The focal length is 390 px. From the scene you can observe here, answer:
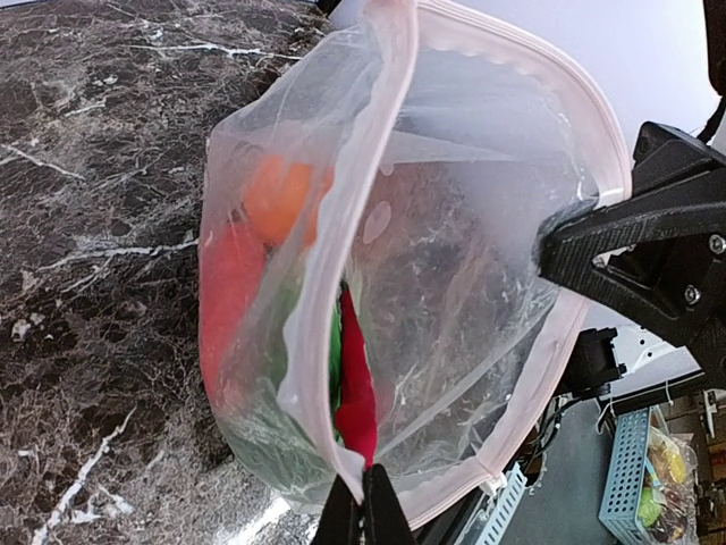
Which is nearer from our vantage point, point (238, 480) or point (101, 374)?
point (101, 374)

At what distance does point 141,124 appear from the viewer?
1.020 feet

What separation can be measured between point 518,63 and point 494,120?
0.067ft

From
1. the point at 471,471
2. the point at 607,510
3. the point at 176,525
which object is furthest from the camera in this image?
the point at 607,510

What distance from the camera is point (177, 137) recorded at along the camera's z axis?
330 mm

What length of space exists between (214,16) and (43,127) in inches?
12.01

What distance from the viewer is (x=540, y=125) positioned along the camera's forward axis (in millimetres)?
93

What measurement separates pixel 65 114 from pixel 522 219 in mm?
369

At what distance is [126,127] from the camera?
0.30m

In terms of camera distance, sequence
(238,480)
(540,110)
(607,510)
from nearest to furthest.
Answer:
(540,110)
(238,480)
(607,510)

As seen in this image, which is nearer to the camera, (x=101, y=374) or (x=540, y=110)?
(x=540, y=110)

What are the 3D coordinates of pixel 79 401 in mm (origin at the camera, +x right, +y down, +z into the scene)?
(-181, 84, 205)

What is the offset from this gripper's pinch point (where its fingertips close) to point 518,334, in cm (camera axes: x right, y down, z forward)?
(5.6, -3.3, 3.7)

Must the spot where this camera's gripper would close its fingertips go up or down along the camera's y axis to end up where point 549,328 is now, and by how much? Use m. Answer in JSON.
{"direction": "up", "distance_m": 0.035}

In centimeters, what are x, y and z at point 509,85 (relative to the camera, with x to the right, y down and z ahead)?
(3.9, -4.6, 8.3)

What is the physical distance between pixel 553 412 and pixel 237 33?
707 mm

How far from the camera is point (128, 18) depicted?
342 millimetres

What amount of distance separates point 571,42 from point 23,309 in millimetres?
741

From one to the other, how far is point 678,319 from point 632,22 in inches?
22.87

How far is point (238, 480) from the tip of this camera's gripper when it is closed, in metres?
0.20

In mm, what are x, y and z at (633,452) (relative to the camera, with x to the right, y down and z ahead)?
(537, 341, 557)

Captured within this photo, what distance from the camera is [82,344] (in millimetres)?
220

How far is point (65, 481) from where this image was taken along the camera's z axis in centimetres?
17.6

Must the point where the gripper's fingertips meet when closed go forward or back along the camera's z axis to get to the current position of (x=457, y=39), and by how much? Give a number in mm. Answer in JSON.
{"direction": "back", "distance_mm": 22}

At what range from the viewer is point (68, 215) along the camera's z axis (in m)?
0.24

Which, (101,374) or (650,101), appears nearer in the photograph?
(101,374)

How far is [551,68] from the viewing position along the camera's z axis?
77mm
